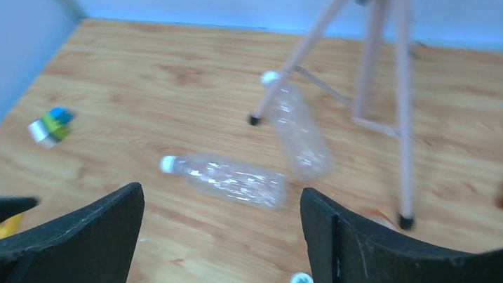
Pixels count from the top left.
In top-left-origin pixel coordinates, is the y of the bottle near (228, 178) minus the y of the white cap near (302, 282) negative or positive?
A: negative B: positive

A

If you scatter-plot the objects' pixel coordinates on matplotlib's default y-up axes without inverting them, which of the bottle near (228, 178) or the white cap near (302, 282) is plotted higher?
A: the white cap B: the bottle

A

